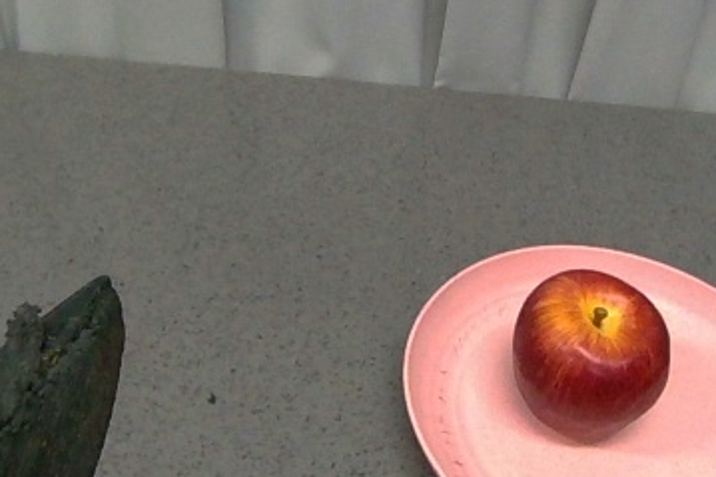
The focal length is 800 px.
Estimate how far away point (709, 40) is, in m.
0.711
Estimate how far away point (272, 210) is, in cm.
58.0
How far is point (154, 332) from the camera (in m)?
0.474
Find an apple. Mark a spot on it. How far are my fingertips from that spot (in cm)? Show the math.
Where the fingertips would meet: pixel (454, 306), depth ≈ 10.2 cm
Apple: pixel (589, 334), depth ≈ 39.2 cm
Forward = object depth - fingertip depth = 39.2 - 10.2 = 29.0 cm
Right of the fingertips ≈ 9.6 cm
Down from the fingertips ≈ 6.7 cm
Distance = sqrt(forward^2 + right^2 + down^2) = sqrt(29.0^2 + 9.6^2 + 6.7^2) = 31.3 cm
